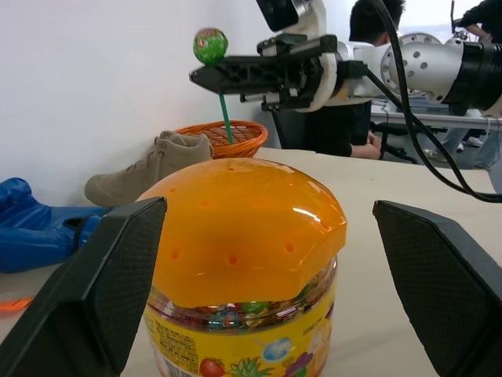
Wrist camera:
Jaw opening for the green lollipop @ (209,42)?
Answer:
2.5cm
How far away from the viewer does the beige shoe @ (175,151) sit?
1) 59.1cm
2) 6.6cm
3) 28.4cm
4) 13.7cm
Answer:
1
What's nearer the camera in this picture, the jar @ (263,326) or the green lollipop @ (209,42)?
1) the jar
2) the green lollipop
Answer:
1
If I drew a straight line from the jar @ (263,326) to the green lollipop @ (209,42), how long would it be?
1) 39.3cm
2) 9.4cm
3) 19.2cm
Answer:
3
